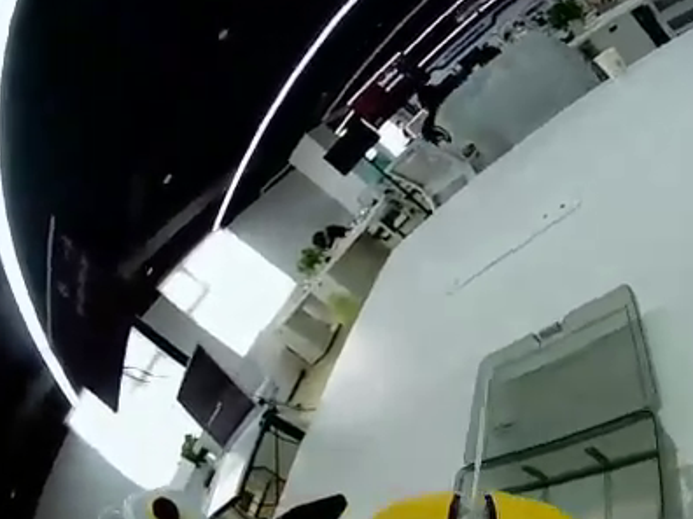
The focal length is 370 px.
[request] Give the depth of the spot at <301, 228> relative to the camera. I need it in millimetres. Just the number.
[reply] 6194
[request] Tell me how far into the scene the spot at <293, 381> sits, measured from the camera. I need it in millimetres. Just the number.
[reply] 4829
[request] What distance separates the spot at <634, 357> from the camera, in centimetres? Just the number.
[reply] 18.7
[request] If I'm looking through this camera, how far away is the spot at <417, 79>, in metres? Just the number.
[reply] 2.797
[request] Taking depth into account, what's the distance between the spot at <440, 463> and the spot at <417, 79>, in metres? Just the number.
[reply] 3.034
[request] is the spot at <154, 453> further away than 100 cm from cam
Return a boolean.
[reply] true
